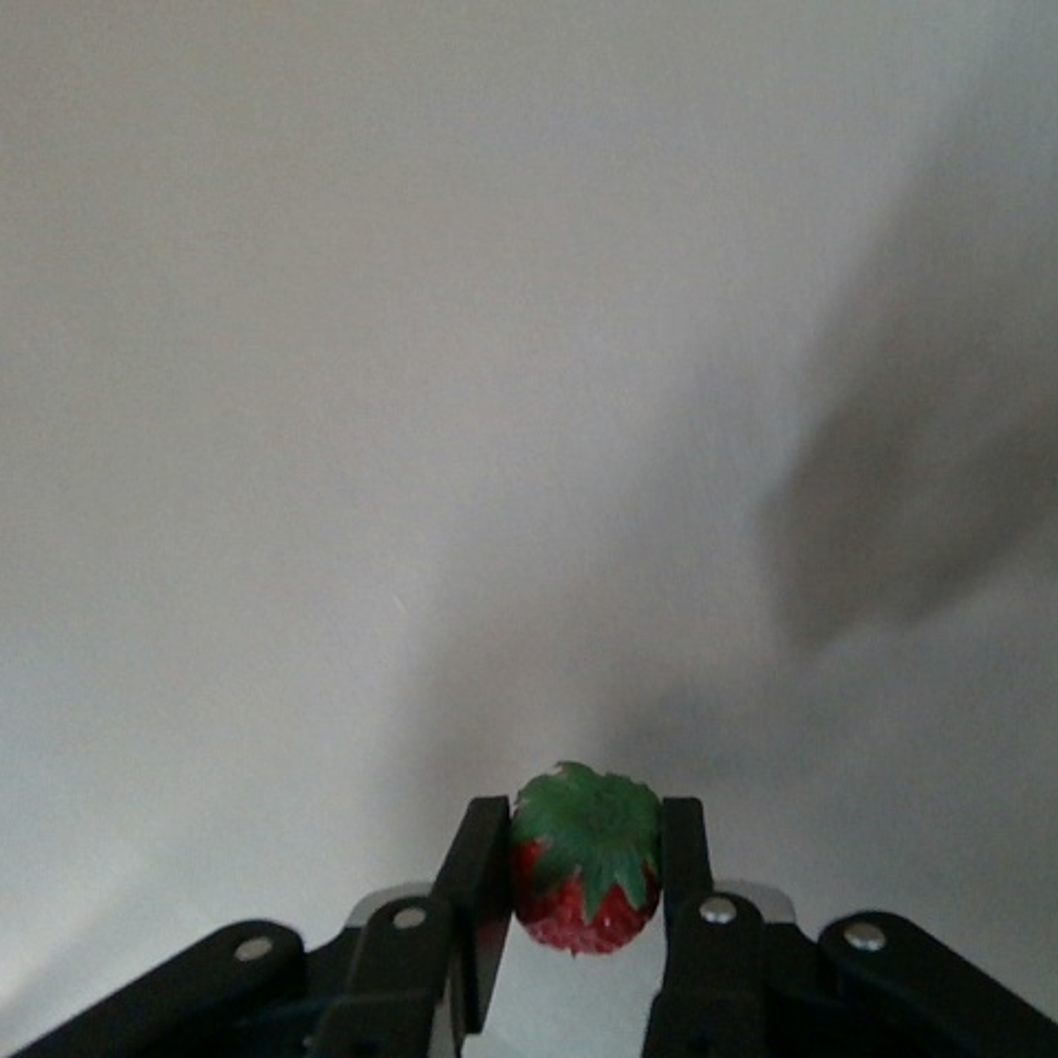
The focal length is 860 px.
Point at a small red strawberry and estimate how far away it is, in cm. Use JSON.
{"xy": [585, 865], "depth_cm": 14.6}
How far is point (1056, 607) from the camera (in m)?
0.170
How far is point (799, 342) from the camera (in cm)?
17.2
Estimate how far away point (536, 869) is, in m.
0.149
